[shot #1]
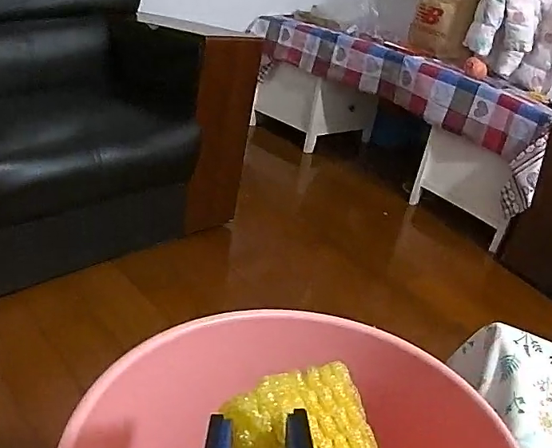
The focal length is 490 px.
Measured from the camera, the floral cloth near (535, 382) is 30.8 cm away.
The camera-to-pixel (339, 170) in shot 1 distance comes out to 197.4 cm.
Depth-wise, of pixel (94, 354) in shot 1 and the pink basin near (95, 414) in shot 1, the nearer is the pink basin near (95, 414) in shot 1.
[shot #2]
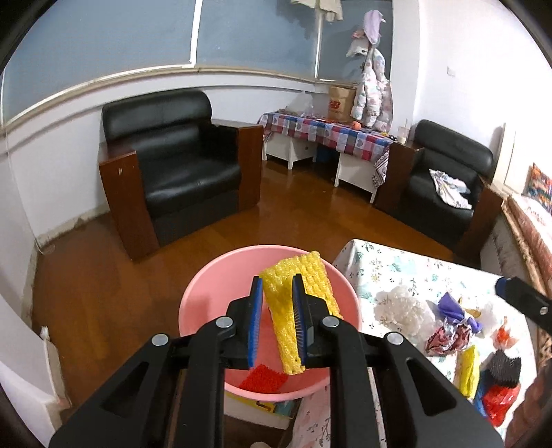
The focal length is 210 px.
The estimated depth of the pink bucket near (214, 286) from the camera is 29.1 cm.
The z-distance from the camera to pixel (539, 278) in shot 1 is 142.3 cm.
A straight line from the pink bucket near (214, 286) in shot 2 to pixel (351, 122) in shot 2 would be 185.9 cm long.
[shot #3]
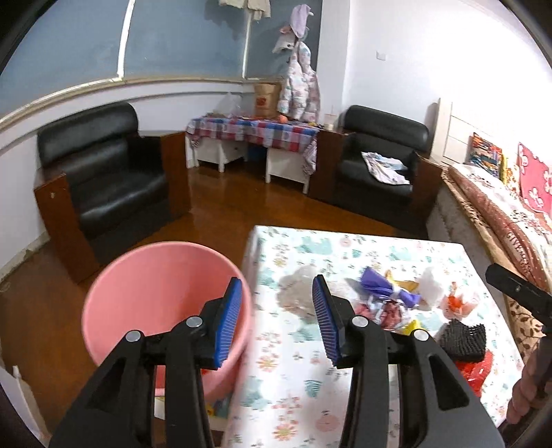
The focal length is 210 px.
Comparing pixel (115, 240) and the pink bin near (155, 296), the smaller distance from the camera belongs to the pink bin near (155, 296).
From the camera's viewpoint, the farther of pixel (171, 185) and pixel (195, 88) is pixel (195, 88).
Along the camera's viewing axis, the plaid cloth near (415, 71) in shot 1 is 160.6 cm out.
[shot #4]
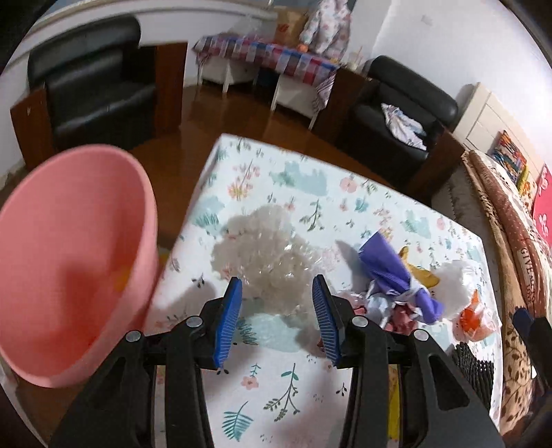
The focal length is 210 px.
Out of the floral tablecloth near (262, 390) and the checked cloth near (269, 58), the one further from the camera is the checked cloth.
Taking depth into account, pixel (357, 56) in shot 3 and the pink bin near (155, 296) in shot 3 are 230.0 cm apart.
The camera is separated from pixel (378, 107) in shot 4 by 114.0 cm.
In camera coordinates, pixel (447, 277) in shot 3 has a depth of 32.3 cm.
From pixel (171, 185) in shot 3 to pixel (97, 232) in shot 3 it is 51.4 cm.
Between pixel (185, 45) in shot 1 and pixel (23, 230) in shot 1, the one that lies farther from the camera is pixel (185, 45) in shot 1.
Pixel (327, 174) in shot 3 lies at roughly 146.3 cm from the camera.
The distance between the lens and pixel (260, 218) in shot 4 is 15.4 cm.
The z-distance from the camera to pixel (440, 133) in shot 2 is 129.1 cm.
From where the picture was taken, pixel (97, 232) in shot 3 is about 73.5 cm away.
